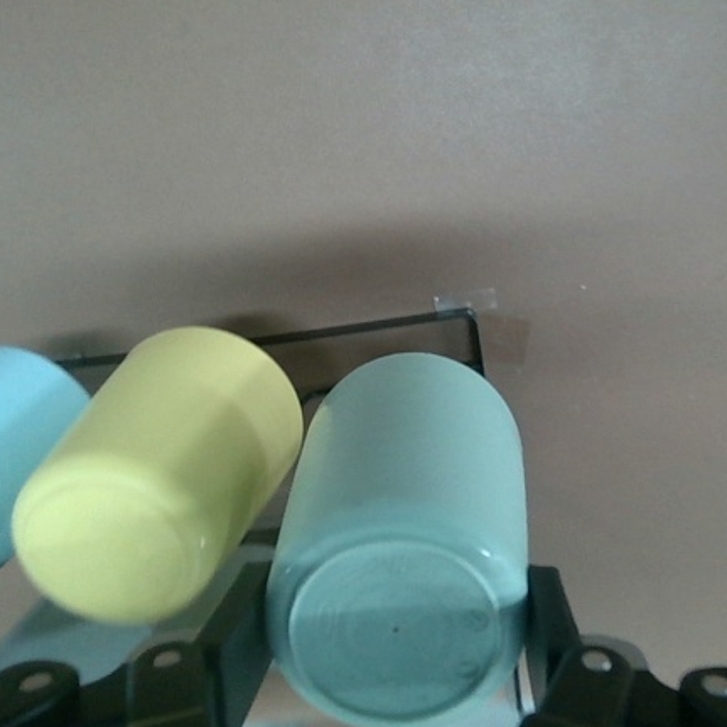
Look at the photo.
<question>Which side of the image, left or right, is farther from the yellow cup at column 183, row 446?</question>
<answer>right</answer>
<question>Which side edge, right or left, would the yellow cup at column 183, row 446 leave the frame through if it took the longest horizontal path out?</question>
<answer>right</answer>
